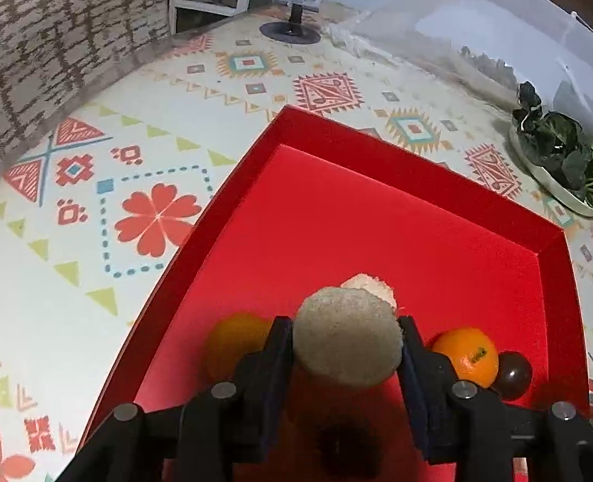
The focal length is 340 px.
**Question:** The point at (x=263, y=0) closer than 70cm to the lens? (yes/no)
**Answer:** No.

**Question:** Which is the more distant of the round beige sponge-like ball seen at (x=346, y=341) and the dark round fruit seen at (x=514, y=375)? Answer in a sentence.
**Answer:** Of the round beige sponge-like ball seen at (x=346, y=341) and the dark round fruit seen at (x=514, y=375), the more remote from the camera is the dark round fruit.

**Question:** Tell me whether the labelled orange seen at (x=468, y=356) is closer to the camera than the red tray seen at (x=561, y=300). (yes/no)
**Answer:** Yes.

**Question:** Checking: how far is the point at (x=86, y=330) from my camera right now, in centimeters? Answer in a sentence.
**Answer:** Looking through the camera, the point at (x=86, y=330) is about 14.3cm away.

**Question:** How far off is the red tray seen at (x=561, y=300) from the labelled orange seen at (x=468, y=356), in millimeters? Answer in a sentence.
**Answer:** The straight-line distance between the labelled orange seen at (x=468, y=356) and the red tray seen at (x=561, y=300) is 114mm.

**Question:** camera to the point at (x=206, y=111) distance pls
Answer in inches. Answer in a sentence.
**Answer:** The camera sees the point at (x=206, y=111) at a depth of 10.1in.

